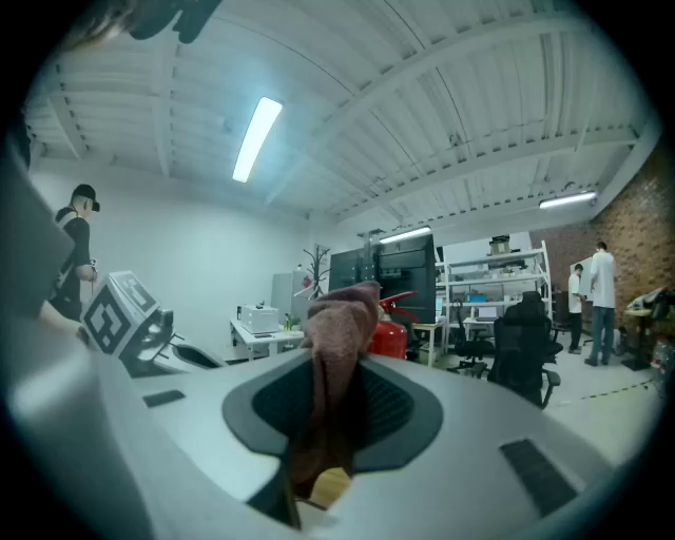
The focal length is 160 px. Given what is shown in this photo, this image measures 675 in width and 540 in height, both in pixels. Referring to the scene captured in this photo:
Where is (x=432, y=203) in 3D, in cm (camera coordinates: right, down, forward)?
(184.7, -122.5, 263.2)

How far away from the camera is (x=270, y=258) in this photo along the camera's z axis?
8.411 feet

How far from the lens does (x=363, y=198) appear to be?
9.014 feet

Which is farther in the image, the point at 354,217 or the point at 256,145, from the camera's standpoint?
the point at 354,217

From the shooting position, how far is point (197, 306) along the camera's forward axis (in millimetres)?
1747

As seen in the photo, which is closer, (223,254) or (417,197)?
(223,254)

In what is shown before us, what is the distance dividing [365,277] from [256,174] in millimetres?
2168

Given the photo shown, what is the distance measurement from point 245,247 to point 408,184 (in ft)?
9.008

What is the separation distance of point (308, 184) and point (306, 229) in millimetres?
959

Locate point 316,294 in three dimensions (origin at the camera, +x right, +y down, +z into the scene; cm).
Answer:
(-20.3, 29.5, 168.3)

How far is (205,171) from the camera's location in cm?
177.6

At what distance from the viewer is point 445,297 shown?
2795 millimetres

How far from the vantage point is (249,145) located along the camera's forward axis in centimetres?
115.5

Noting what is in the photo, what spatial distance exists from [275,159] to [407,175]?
1.891 metres

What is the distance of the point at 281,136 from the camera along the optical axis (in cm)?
147.5

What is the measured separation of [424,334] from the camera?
9.491 feet

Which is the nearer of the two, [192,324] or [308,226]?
[192,324]

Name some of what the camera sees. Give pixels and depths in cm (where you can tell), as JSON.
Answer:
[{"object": "brown cloth", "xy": [338, 317]}, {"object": "extinguisher", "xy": [392, 336], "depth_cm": 33.5}]
